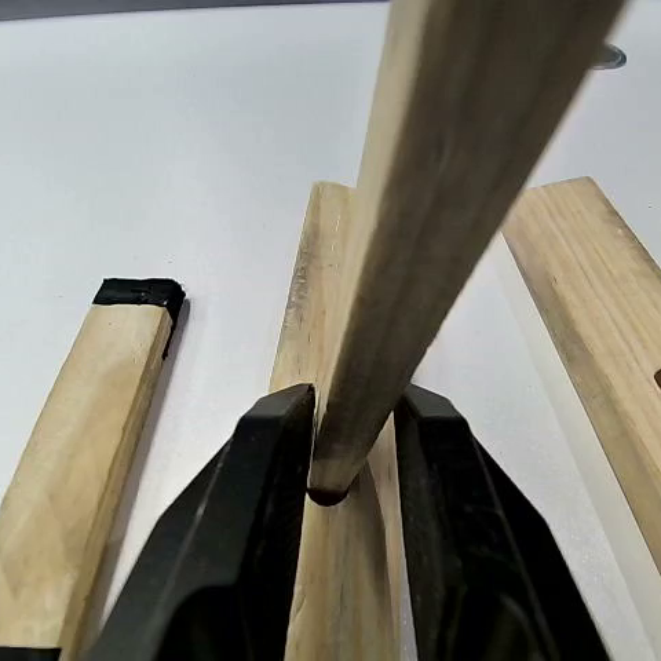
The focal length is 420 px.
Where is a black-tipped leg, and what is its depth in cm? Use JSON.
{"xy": [66, 460], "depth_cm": 12.0}
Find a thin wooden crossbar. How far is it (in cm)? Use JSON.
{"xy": [462, 179], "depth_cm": 3.8}
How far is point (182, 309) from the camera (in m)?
0.173
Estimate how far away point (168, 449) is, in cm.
13.4
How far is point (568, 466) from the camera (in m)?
0.133
